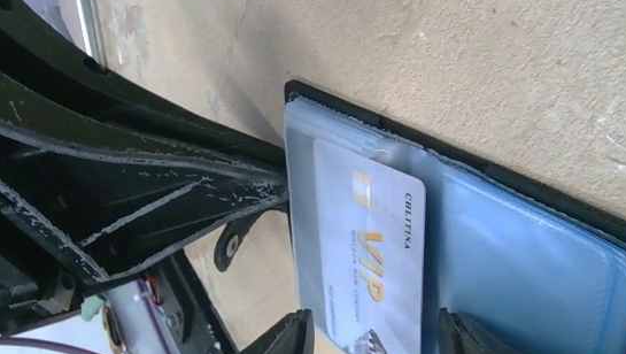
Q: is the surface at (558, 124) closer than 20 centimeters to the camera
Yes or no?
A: Yes
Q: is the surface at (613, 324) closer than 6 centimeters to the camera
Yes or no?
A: No
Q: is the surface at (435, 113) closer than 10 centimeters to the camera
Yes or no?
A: No
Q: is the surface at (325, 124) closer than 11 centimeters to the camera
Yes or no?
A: No
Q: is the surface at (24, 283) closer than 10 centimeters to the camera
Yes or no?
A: No
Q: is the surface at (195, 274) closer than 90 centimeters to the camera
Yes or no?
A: Yes
